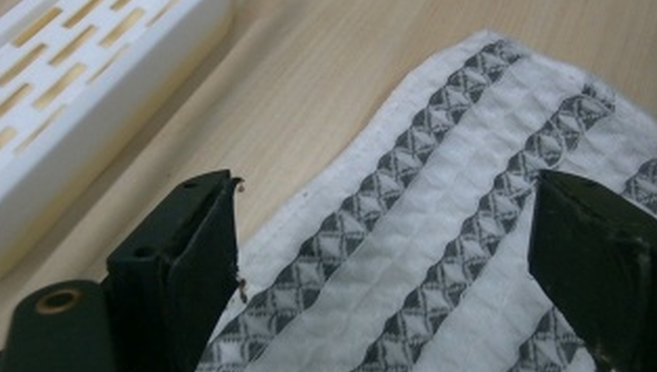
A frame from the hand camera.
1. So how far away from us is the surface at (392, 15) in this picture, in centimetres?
About 19.1 centimetres
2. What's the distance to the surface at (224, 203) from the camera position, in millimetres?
About 90 millimetres
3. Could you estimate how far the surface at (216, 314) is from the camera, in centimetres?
About 8.6 centimetres
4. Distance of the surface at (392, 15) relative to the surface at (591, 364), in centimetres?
About 14.8 centimetres
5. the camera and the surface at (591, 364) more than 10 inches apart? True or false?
False
